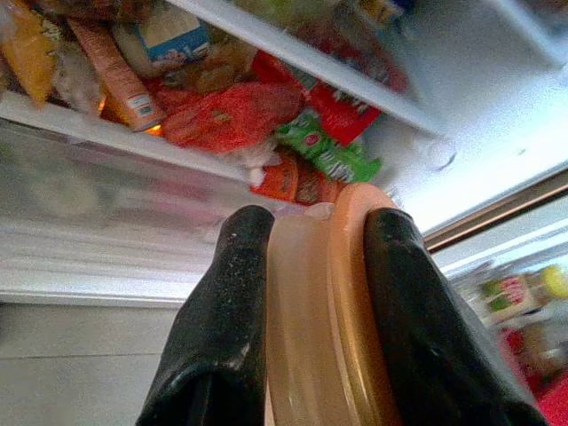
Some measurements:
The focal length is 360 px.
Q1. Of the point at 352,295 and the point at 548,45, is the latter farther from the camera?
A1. Yes

